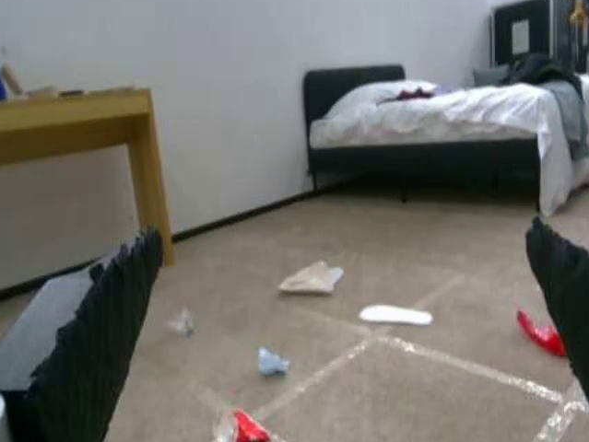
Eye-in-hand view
[request] farther from camera: pixel (298,279) or pixel (393,203)?
[reply] Pixel (393,203).
[request] Please give distance of pixel (393,203) from pixel (187,274). (in feet) Roughly is fine.
[reply] 5 feet.
[request] Compute the norm of the vector from pixel (298,279) to pixel (451,427). (in feet) Roughly is fine.
[reply] 3 feet.
[request] Please estimate how far pixel (0,15) lies from pixel (265,220). (in feet) Roughly is fine.
[reply] 6 feet.
[request] What depth would a depth sensor at the camera report for pixel (265,220), in feet? Roughly is fine.
[reply] 11 feet.
